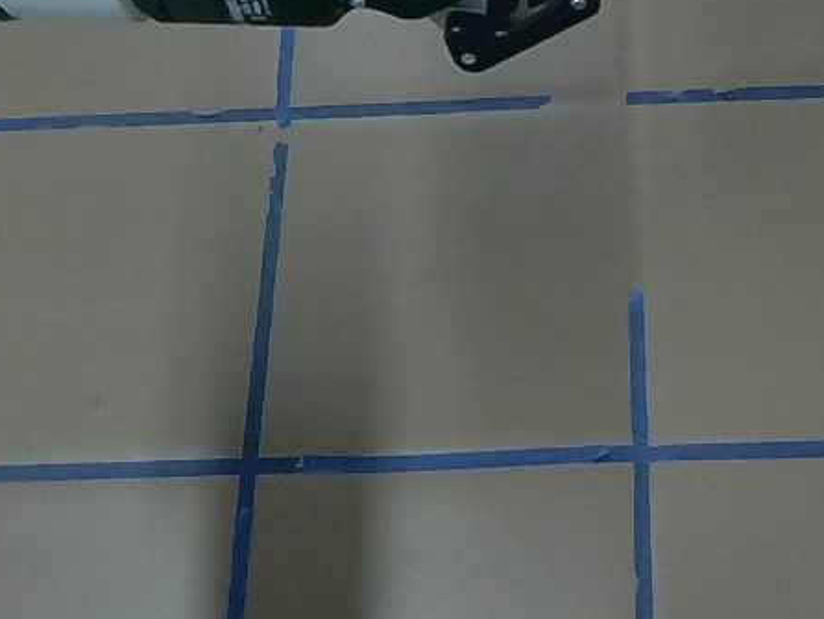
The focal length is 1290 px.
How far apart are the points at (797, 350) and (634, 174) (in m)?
0.158
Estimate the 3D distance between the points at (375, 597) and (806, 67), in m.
0.438
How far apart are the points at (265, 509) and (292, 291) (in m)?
0.137
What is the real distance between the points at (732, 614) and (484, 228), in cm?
28.5
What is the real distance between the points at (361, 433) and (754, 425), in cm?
24.3
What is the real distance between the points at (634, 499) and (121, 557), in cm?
31.0
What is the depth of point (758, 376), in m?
0.800
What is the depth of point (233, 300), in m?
0.839
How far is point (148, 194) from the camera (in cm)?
87.3
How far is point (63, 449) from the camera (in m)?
0.803
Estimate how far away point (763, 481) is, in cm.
77.5
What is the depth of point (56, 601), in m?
0.768
